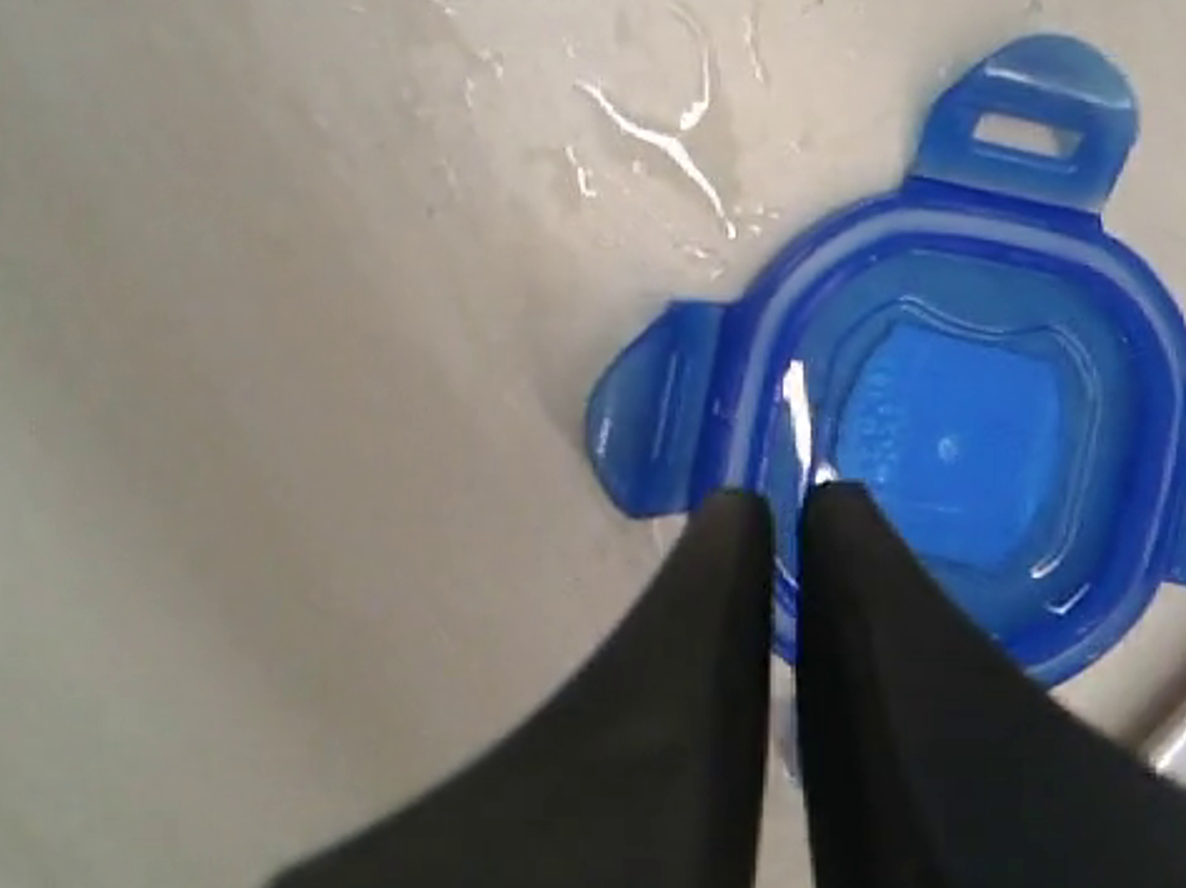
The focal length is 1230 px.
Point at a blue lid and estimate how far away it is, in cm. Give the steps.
Pixel: (957, 348)
Endpoints: (829, 216), (1070, 671)
Apparent size = sqrt((1070 - 829)**2 + (671 - 216)**2) = 515 px
True size ~ 8.9 cm
Distance = focal length * true size / apparent size = 1230 * 8.9 / 515 = 21.3 cm
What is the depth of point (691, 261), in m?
0.190
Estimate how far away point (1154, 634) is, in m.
0.218
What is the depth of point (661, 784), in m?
0.066
